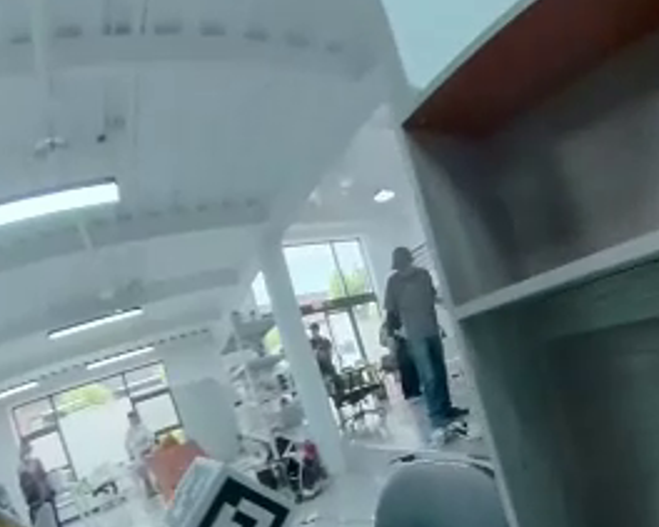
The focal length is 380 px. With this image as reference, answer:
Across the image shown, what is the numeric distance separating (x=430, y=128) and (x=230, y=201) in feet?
11.323

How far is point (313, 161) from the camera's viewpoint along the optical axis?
3.252m

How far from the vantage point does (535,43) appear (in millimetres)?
290

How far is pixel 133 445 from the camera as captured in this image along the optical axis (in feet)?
12.830

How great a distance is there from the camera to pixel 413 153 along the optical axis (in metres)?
0.393

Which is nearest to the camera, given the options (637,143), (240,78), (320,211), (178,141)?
(637,143)

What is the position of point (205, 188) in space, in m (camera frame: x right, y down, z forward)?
(-1.037, -0.631, 3.383)

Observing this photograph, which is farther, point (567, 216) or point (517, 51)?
point (567, 216)

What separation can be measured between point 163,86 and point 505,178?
7.678ft

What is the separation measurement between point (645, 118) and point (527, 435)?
13.74 inches

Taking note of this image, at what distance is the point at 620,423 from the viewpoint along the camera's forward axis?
0.293 meters

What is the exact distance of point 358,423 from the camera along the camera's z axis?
366.2 centimetres

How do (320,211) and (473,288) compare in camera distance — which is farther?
(320,211)

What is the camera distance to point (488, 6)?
16.80 inches

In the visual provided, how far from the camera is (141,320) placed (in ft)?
14.446

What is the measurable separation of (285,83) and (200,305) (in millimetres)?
2882

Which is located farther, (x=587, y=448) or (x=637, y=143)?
(x=587, y=448)

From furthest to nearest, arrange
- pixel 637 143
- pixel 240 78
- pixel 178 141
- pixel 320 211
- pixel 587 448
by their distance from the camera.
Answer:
pixel 320 211, pixel 178 141, pixel 240 78, pixel 587 448, pixel 637 143

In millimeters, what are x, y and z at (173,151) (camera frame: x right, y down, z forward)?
(-1109, -795, 2821)

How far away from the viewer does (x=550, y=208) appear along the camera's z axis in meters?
0.374

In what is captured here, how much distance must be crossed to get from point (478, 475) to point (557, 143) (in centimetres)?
53.4

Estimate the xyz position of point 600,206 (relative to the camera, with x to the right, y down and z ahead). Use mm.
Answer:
(262, -72, 318)

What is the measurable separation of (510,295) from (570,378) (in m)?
0.168
